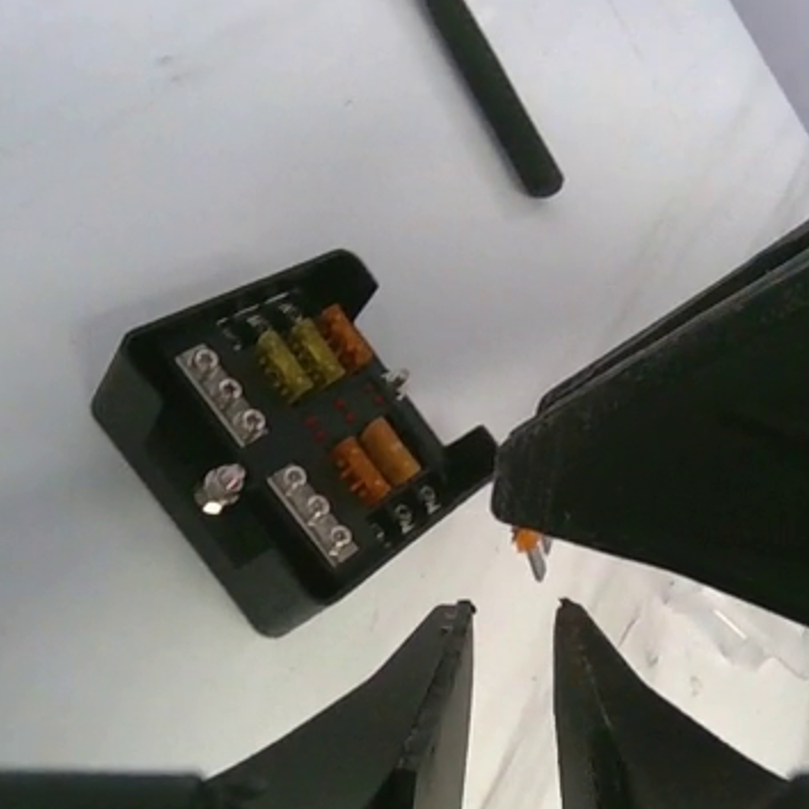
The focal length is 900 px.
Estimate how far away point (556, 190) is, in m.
0.403
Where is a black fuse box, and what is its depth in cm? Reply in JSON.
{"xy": [275, 437], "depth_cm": 24.5}
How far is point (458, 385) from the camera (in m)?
0.330
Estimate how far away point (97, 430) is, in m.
0.241
